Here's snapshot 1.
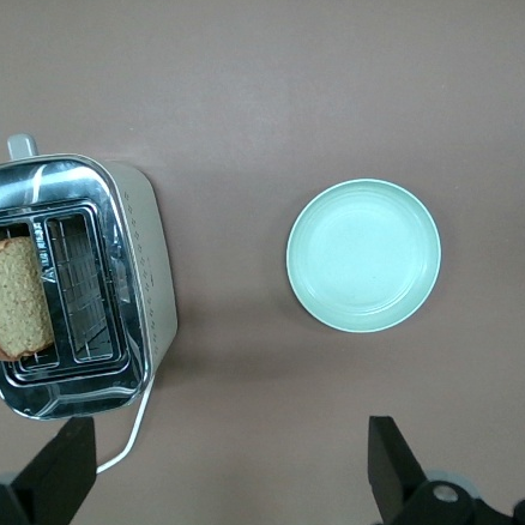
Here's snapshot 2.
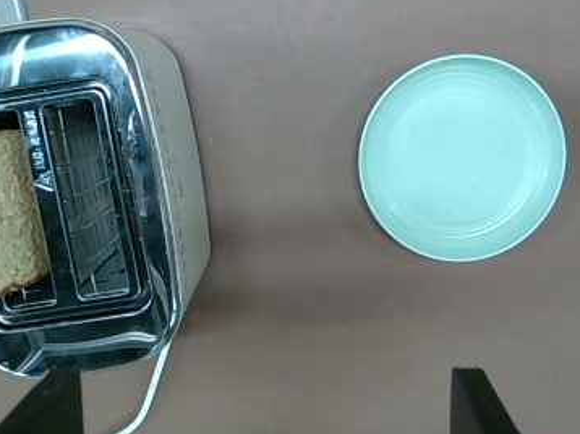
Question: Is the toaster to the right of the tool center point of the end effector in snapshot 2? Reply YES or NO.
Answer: NO.

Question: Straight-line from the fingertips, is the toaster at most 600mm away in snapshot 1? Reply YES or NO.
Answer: YES.

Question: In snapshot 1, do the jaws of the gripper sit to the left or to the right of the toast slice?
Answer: Right.

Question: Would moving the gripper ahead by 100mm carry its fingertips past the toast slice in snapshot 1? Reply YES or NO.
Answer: NO.

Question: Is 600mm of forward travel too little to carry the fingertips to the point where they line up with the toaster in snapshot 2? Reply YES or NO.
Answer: NO.

